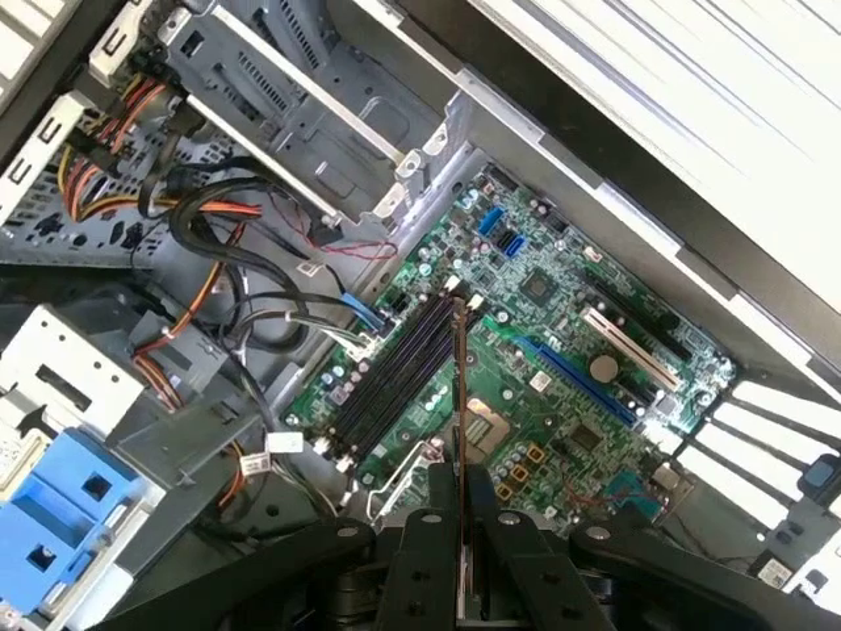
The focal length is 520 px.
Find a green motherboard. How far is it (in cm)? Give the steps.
Position in the image: (582, 362)
Endpoints: (388, 288), (661, 506)
Span in the image = sqrt((661 - 388)^2 + (506 - 288)^2) = 349 px
True span: about 24.7 cm
Depth = focal length * true span / span in the image = 520 * 24.7 / 349 = 36.8 cm
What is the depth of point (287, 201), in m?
0.371
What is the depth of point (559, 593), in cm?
8.6
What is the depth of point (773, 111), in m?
0.373
